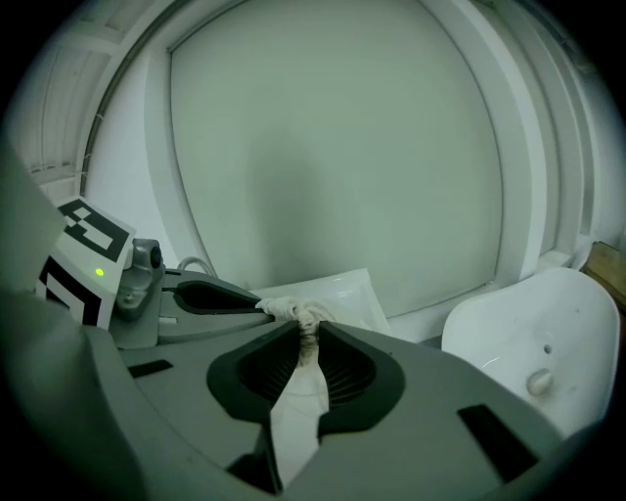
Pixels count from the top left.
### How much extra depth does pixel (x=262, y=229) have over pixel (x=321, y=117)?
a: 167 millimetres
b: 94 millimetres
a

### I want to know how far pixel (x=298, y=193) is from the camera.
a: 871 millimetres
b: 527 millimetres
b

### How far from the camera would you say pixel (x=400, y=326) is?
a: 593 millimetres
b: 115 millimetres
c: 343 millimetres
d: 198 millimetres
a

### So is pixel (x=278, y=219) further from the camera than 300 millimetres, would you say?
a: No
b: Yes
b

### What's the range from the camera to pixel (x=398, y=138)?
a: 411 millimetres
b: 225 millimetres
a

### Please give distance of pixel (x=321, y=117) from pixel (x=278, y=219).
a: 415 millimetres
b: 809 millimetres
a

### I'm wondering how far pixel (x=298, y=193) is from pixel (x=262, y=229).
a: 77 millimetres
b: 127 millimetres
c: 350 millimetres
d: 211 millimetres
d

